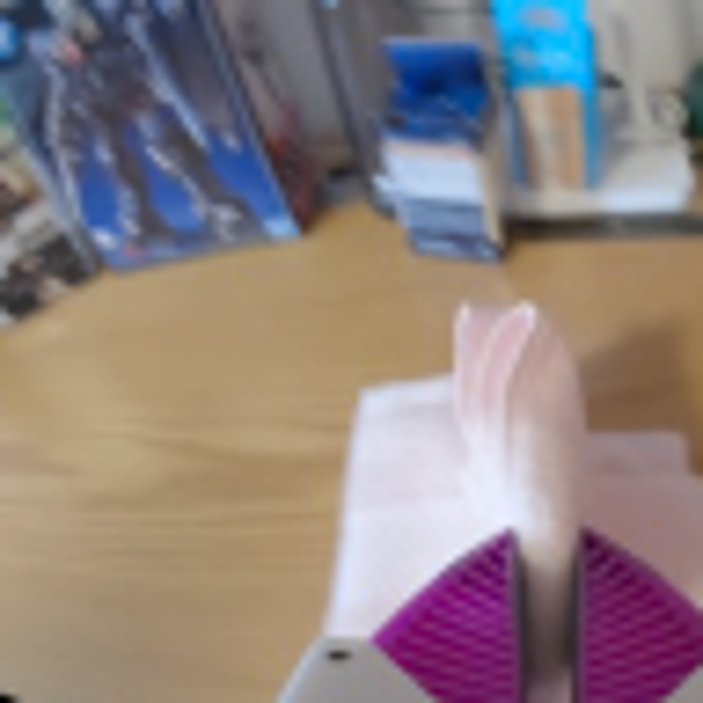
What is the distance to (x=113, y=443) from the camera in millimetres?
432

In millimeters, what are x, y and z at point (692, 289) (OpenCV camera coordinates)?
(211, -37, 360)

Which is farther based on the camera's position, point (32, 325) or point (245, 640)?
point (32, 325)

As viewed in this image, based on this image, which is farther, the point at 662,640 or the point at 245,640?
the point at 245,640

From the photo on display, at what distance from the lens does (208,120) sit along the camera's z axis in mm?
415

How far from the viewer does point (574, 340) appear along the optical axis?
0.37m

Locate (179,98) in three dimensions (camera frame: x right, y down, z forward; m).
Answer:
(-0.125, -0.163, 0.401)

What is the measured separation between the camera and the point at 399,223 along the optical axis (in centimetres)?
48.1

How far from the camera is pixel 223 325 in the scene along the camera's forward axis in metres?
0.47

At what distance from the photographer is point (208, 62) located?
378mm

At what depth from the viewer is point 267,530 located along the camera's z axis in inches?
13.93

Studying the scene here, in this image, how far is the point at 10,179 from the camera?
0.48 metres

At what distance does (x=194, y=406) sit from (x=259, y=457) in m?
0.07

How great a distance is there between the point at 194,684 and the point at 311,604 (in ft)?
0.28

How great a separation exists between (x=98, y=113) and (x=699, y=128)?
1.502 feet

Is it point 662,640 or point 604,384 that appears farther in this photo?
point 604,384

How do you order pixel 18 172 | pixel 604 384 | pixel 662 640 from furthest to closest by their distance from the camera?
1. pixel 18 172
2. pixel 604 384
3. pixel 662 640

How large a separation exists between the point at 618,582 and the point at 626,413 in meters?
0.23

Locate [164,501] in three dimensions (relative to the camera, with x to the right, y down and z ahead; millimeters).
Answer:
(-123, 95, 388)

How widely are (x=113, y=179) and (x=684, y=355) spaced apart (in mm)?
423

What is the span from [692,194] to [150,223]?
0.42 m

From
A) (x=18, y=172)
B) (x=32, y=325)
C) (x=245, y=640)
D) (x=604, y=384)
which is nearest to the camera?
(x=245, y=640)

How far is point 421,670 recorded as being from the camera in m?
0.10
